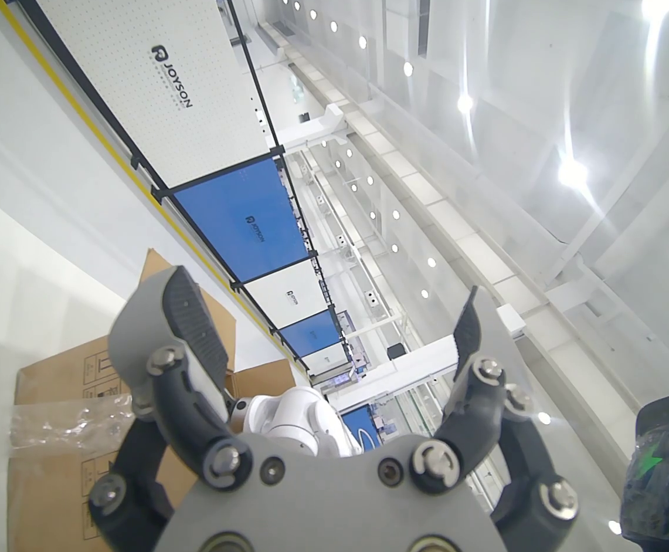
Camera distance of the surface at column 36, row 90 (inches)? 52.8 inches
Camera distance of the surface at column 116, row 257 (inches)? 62.5 inches
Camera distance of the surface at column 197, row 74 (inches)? 72.9 inches
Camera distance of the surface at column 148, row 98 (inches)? 73.2 inches
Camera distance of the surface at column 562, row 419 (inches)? 223.2 inches
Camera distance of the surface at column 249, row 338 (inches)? 138.1 inches
